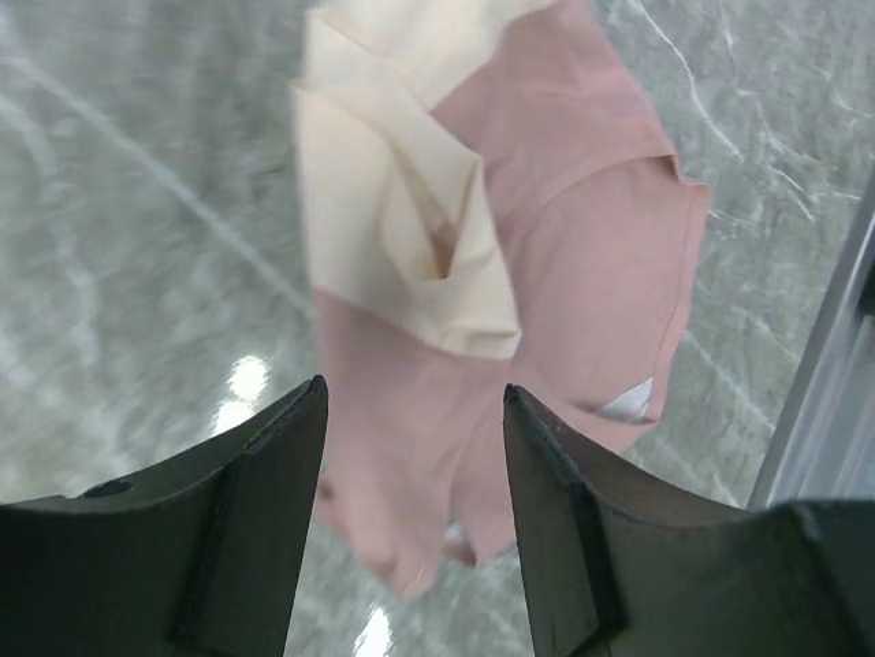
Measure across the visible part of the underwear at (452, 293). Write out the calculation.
Actual size ≈ 19.5 cm
Edge pixels: (316, 302), (691, 279)
Apparent size = √((691 - 316)² + (302 - 279)²) = 376 px
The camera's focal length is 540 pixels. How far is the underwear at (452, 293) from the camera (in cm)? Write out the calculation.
Distance = focal length · actual size / apparent size = 540 · 19.5 / 376 = 28.0 cm
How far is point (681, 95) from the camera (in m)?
0.279
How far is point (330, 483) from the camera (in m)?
0.252
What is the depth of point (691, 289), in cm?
28.4
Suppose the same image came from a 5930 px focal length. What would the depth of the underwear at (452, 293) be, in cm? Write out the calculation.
Distance = focal length · actual size / apparent size = 5930 · 19.5 / 376 = 307.5 cm
